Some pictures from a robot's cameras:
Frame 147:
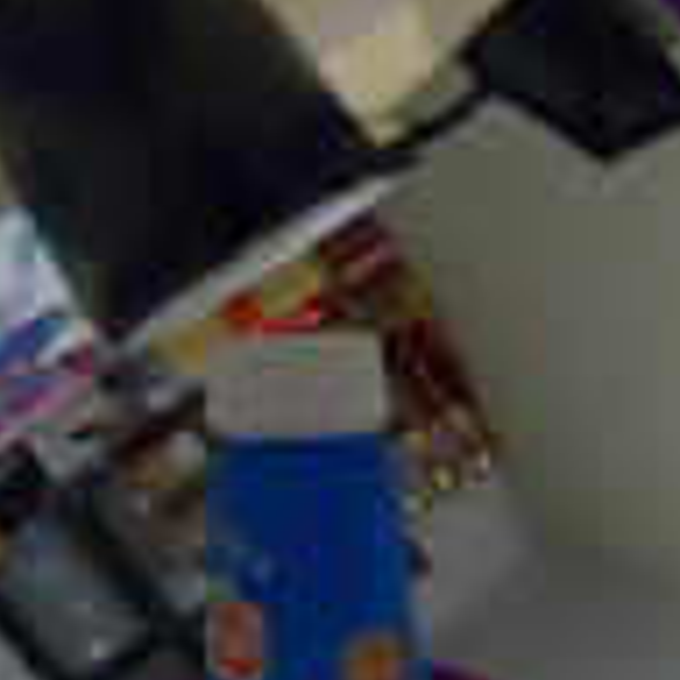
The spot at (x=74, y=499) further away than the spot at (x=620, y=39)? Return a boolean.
True
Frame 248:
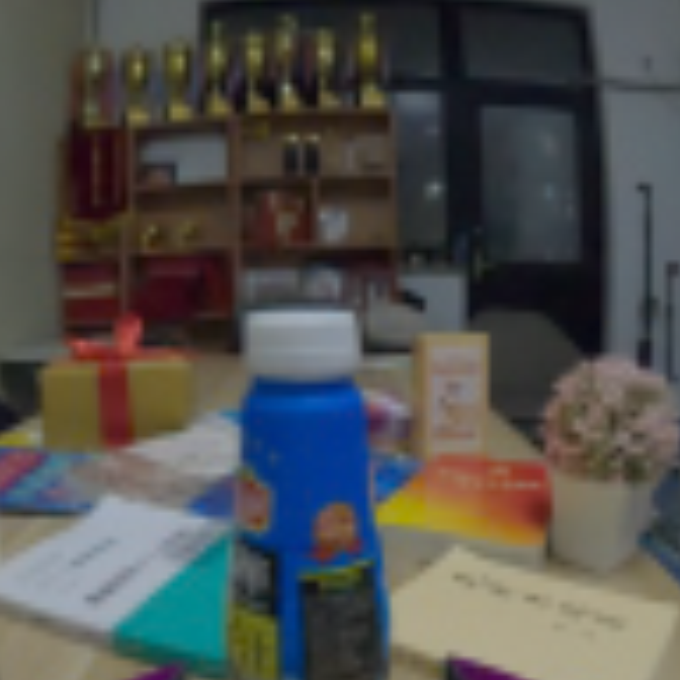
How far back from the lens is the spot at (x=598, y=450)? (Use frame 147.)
Roughly 267cm.
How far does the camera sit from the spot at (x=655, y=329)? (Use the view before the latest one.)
The depth is 201cm.
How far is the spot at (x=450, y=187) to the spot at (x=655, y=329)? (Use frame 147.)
Estimated: 108cm.
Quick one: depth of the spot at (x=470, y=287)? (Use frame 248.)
Around 348cm.
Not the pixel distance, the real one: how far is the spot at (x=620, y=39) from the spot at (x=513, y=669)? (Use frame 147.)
Approximately 293cm.
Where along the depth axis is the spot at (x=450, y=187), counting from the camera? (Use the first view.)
Looks like 262cm.
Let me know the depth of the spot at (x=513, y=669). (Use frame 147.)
I'd say 282cm.
